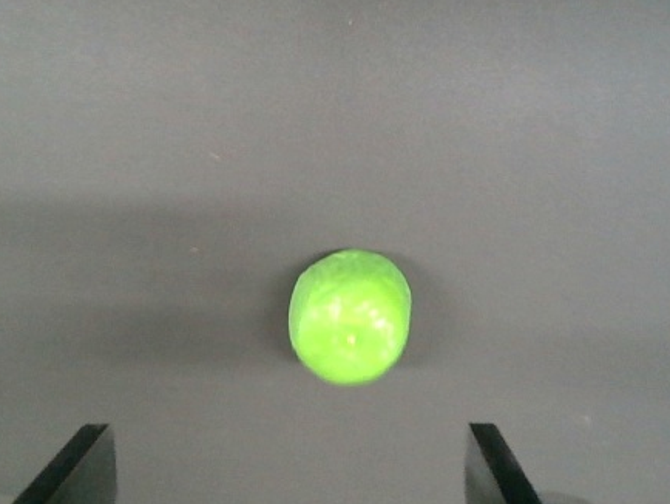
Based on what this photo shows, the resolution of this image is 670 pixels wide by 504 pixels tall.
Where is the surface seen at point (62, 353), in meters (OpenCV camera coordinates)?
(-0.184, 0.068, 0.398)

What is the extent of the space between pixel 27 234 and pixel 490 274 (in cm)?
29.8

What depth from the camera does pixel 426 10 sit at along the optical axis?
1.121ft

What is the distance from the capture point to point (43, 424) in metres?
0.412

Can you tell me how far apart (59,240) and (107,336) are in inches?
2.77

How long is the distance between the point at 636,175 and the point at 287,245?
0.217 m

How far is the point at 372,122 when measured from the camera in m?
0.358

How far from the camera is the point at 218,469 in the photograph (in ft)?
1.374

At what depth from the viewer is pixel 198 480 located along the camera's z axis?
421 mm

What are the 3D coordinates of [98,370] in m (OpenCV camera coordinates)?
(-0.161, 0.080, 0.401)

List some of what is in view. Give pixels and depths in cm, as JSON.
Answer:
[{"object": "apple", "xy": [348, 317], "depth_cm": 32.2}]

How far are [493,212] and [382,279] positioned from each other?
90mm

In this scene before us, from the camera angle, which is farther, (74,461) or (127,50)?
(127,50)

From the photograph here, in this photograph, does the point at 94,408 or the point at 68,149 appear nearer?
the point at 68,149

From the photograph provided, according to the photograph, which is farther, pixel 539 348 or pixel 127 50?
pixel 539 348

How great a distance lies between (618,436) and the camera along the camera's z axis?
40.8 centimetres

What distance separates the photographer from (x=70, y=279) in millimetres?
385

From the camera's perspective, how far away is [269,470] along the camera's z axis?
419mm
